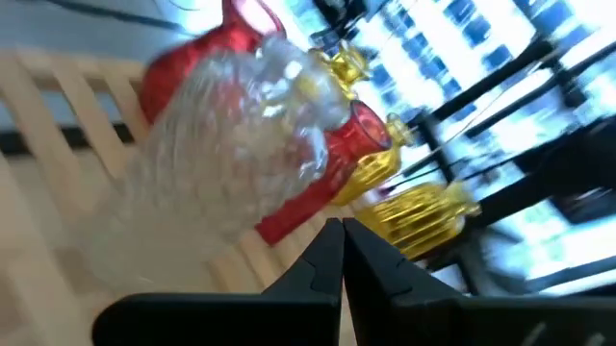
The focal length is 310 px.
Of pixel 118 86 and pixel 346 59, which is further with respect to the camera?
pixel 346 59

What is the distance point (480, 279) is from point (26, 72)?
0.942 m

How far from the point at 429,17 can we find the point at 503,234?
5.014 ft

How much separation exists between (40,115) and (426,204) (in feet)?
0.933

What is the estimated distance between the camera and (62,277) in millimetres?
132

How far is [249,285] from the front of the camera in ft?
0.648

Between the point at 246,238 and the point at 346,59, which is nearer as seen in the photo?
the point at 246,238

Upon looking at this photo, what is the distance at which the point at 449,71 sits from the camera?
1.980m

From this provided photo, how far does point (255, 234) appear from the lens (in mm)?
222

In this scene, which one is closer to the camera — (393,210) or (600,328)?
(600,328)

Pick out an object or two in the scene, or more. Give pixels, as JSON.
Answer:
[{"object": "blurred clear vase", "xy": [231, 154]}]

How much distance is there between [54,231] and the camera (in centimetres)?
13.9

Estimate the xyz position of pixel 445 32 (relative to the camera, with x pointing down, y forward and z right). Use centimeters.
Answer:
(-91.4, 196.0, 85.1)

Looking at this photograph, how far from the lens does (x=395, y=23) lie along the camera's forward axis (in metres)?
2.091

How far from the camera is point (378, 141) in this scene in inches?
7.25

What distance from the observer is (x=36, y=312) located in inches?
4.77

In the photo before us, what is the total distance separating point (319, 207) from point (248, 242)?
0.057 meters

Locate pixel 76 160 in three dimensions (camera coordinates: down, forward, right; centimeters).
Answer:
(-0.8, 16.1, -12.2)
